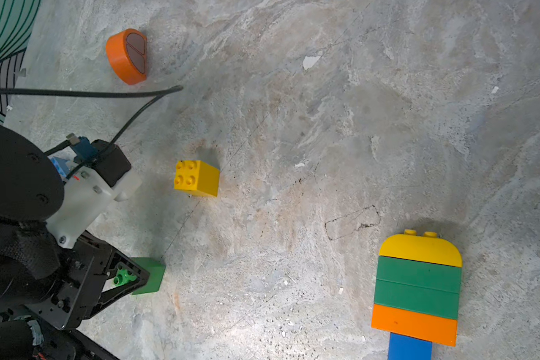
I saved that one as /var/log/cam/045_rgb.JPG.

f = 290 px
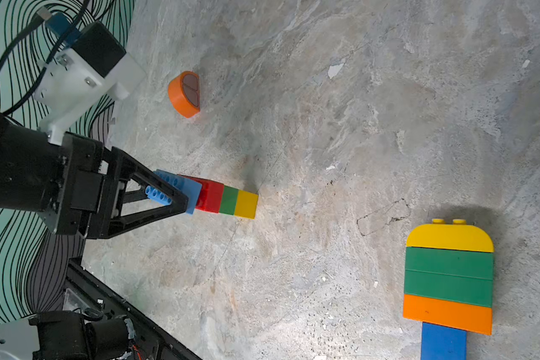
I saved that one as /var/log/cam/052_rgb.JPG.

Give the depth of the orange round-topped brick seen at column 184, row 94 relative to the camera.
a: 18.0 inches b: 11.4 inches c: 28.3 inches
a: 18.0 inches
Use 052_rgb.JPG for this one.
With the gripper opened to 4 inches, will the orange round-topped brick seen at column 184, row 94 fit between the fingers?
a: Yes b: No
a: Yes
